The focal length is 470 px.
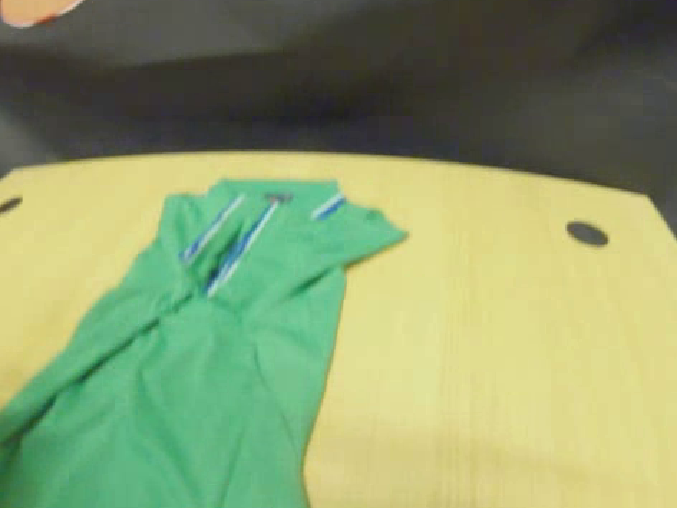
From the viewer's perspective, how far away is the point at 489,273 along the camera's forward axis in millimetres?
428

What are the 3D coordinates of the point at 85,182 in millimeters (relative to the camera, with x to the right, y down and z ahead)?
(-398, -147, 649)

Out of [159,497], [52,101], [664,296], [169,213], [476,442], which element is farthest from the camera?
[52,101]

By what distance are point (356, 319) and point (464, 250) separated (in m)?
0.15

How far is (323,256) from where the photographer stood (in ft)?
1.45

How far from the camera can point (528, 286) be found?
41.2 centimetres

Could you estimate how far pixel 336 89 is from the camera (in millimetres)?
624

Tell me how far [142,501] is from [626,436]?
346mm

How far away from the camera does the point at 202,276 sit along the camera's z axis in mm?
406

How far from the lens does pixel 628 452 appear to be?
0.834 feet

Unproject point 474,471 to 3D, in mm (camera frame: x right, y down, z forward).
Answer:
(87, 156, 256)

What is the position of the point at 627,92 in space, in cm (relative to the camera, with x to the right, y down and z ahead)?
(36.8, -26.8, 49.4)

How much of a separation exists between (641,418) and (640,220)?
0.37 metres

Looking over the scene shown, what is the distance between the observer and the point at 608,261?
0.45 metres

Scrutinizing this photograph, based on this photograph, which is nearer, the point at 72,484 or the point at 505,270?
the point at 72,484

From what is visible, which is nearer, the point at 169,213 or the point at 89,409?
the point at 89,409

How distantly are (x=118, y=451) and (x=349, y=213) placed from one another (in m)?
0.36

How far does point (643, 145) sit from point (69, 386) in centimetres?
74.1

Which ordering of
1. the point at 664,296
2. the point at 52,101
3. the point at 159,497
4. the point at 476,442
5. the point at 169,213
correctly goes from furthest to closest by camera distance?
the point at 52,101 > the point at 169,213 > the point at 664,296 > the point at 476,442 > the point at 159,497

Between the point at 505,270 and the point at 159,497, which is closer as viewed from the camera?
the point at 159,497

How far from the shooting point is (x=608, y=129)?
1.774 feet

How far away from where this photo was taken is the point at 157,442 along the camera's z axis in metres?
0.27

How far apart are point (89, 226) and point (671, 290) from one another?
0.69 m
